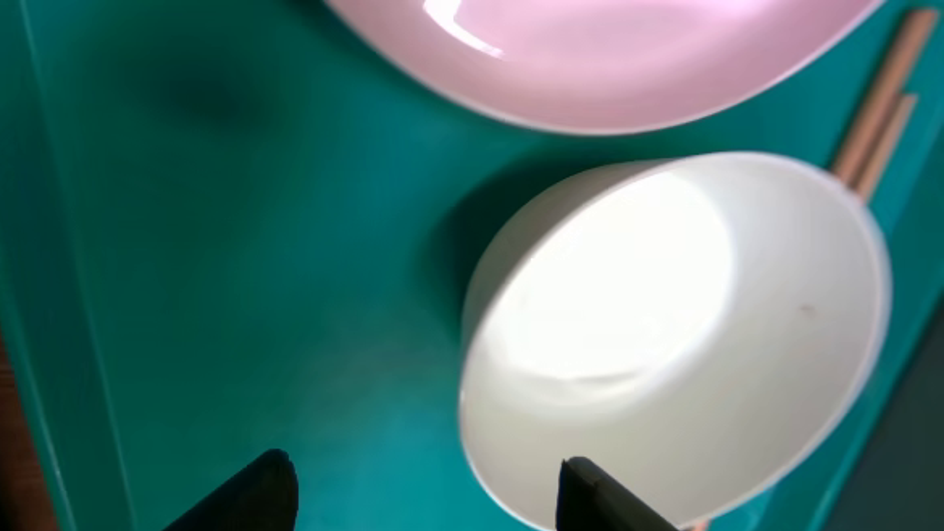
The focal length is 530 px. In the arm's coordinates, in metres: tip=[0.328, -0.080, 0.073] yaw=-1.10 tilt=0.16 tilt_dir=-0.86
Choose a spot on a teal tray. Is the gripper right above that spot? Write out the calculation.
Teal tray: at (239, 202)
Where the gripper would land: (387, 295)
Error right in the image ~ -0.041 m
Error up in the image ~ 0.031 m
Image right, in the arm's axes = (cos(yaw), sin(yaw)) = (cos(-1.10), sin(-1.10)) = (0.454, -0.891)
Image up, in the arm's axes = (-sin(yaw), cos(yaw)) = (0.891, 0.454)
Move = error right * image right + error up * image up = -0.041 * (0.454, -0.891) + 0.031 * (0.891, 0.454) = (0.009, 0.051) m
New position = tip + move = (0.328, -0.080) + (0.009, 0.051) = (0.337, -0.029) m
Length of the move = sqrt(0.009**2 + 0.051**2) = 0.052 m
Lined up (within 0.02 m)? 0.052 >= 0.02, so no
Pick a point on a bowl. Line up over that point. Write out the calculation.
Bowl: at (676, 307)
Where the gripper would land: (387, 295)
Error right in the image ~ 0.100 m
Error up in the image ~ -0.008 m
Image right, in the arm's axes = (cos(yaw), sin(yaw)) = (cos(-1.10), sin(-1.10)) = (0.454, -0.891)
Image up, in the arm's axes = (-sin(yaw), cos(yaw)) = (0.891, 0.454)
Move = error right * image right + error up * image up = 0.100 * (0.454, -0.891) + (-0.008) * (0.891, 0.454) = (0.038, -0.093) m
New position = tip + move = (0.328, -0.080) + (0.038, -0.093) = (0.366, -0.173) m
Length of the move = sqrt(0.038**2 + (-0.093)**2) = 0.100 m
Lined up before moving (within 0.02 m)? 0.100 >= 0.02, so no
